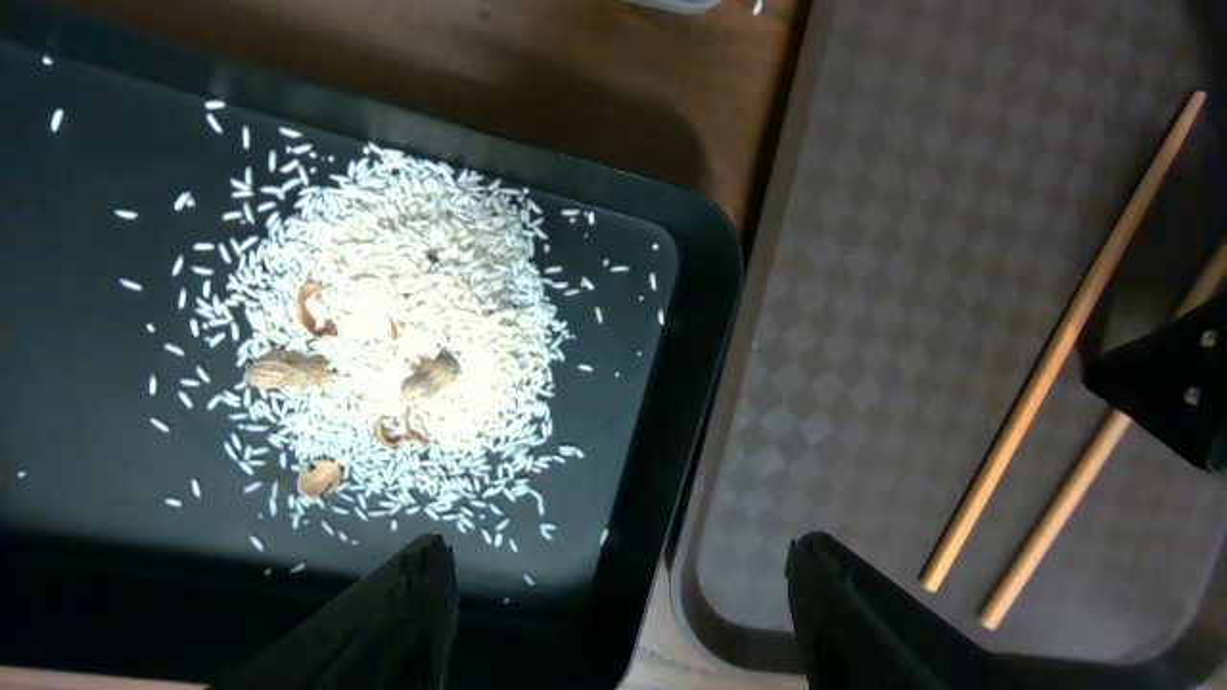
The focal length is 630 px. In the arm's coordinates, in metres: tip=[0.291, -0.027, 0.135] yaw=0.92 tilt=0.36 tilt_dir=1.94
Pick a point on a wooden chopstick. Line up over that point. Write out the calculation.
Wooden chopstick: at (1088, 294)
Where the gripper would land: (543, 380)
Error right in the image: about 0.235 m
Error up in the image: about 0.032 m
Image right, in the arm's axes = (cos(yaw), sin(yaw)) = (cos(0.92), sin(0.92)) = (0.606, 0.796)
Image up, in the arm's axes = (-sin(yaw), cos(yaw)) = (-0.796, 0.606)
Move = error right * image right + error up * image up = 0.235 * (0.606, 0.796) + 0.032 * (-0.796, 0.606) = (0.117, 0.206) m
Goal = tip + move = (0.291, -0.027) + (0.117, 0.206) = (0.408, 0.179) m
Distance to move = sqrt(0.117^2 + 0.206^2) = 0.237 m
Lined up to begin with (within 0.02 m)? 0.237 >= 0.02, so no
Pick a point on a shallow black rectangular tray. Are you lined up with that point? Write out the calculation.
Shallow black rectangular tray: at (138, 597)
Where the gripper would land: (543, 380)
Error right in the image: about -0.141 m
Error up in the image: about -0.072 m
Image right, in the arm's axes = (cos(yaw), sin(yaw)) = (cos(0.92), sin(0.92)) = (0.606, 0.796)
Image up, in the arm's axes = (-sin(yaw), cos(yaw)) = (-0.796, 0.606)
Move = error right * image right + error up * image up = -0.141 * (0.606, 0.796) + (-0.072) * (-0.796, 0.606) = (-0.028, -0.156) m
Goal = tip + move = (0.291, -0.027) + (-0.028, -0.156) = (0.263, -0.183) m
Distance to move = sqrt((-0.028)^2 + (-0.156)^2) = 0.158 m
Lined up (within 0.02 m)? 0.158 >= 0.02, so no
